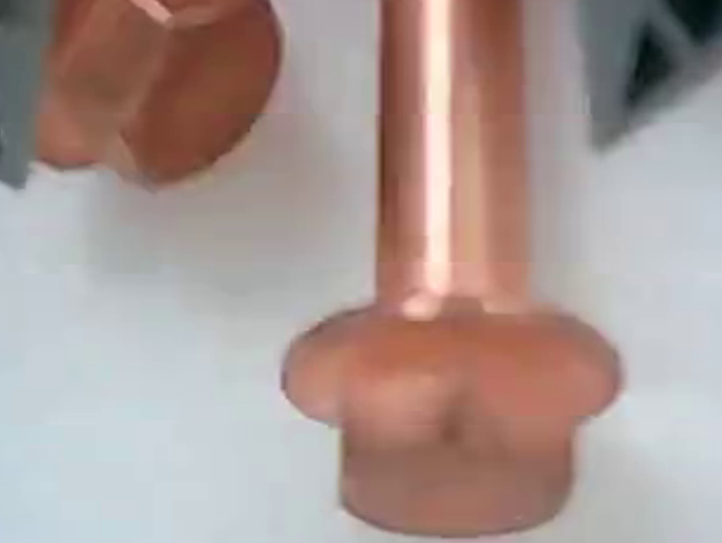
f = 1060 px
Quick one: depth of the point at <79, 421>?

6.5 in.

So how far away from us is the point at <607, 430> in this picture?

7.1 in.

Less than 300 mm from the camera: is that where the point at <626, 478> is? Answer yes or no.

Yes.

